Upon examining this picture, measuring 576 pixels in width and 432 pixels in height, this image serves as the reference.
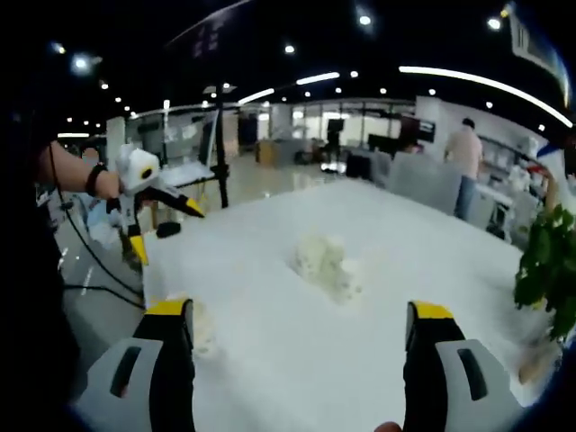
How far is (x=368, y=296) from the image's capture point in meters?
0.36

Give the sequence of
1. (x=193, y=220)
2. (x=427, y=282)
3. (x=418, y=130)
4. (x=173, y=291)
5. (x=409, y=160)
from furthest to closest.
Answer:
(x=418, y=130) → (x=409, y=160) → (x=193, y=220) → (x=427, y=282) → (x=173, y=291)

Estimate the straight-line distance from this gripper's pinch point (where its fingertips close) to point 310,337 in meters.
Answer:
0.21

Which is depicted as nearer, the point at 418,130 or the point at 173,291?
the point at 173,291

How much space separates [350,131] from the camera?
5.23m

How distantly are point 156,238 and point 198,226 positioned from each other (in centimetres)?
16.6

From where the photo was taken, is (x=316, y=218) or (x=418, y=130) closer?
(x=316, y=218)

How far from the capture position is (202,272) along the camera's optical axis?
1.342ft

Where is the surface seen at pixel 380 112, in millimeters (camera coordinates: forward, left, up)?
(4533, -2379, 3098)

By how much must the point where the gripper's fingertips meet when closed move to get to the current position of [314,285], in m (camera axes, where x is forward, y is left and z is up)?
(0.268, -0.025, -0.088)

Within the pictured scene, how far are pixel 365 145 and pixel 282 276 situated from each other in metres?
5.48

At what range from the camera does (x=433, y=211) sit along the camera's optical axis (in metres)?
0.82

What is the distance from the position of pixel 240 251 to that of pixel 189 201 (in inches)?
8.45

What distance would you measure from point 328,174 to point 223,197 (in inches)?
175.84

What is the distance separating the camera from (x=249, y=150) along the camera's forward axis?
19.337 feet

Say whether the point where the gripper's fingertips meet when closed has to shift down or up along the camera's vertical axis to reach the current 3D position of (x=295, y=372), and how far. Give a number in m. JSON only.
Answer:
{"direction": "down", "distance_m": 0.173}

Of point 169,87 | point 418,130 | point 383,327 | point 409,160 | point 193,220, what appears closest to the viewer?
point 383,327

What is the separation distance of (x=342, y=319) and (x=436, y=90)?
5.30 meters

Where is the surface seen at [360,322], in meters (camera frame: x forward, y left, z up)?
(0.305, -0.116, -0.192)

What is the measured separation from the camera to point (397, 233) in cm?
61.0

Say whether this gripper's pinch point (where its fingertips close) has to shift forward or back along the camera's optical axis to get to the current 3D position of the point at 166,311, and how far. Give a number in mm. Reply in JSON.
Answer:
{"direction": "back", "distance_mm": 57}

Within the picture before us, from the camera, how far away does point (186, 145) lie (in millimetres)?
5198

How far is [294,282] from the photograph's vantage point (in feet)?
1.33

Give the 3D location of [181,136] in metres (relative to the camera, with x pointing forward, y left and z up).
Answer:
(4.974, 3.793, 2.706)

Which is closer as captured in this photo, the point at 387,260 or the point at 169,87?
the point at 387,260

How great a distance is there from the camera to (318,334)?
0.29 metres

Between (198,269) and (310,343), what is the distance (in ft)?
1.03
